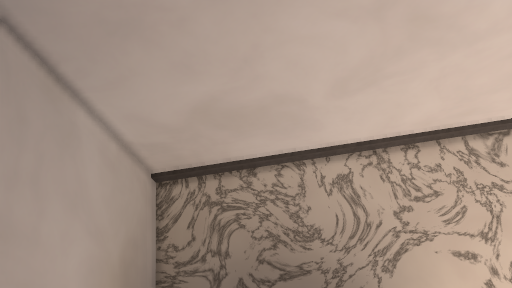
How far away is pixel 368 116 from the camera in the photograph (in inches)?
66.74

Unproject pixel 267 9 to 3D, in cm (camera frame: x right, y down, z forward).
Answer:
(3.2, -37.0, 108.8)

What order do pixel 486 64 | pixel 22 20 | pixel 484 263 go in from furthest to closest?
pixel 484 263 → pixel 486 64 → pixel 22 20

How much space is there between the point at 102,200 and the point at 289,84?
787 millimetres

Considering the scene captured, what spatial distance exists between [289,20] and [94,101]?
73.2 cm

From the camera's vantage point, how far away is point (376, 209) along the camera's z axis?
5.999ft

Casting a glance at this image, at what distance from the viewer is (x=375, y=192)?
1864mm

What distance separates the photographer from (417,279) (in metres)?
1.678

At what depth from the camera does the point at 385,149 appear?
1.952 metres

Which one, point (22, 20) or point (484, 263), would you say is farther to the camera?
point (484, 263)

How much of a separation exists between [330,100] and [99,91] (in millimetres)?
845

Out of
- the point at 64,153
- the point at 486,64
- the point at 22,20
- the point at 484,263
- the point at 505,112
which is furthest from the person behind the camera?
the point at 505,112

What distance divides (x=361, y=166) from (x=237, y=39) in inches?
40.54

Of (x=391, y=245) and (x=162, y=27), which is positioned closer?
(x=162, y=27)

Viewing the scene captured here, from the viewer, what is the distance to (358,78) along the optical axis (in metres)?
1.433

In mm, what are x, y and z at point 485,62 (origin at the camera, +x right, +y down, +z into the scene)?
(830, -295, 1432)

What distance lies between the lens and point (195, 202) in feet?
6.406

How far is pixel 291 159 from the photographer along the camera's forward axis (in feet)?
6.412

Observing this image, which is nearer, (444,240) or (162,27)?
(162,27)

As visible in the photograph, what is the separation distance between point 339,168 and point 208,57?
97.6cm

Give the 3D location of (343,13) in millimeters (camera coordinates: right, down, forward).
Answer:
(250, -374, 1134)

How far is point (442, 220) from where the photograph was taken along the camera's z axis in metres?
1.771

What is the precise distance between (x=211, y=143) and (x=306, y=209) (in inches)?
21.54
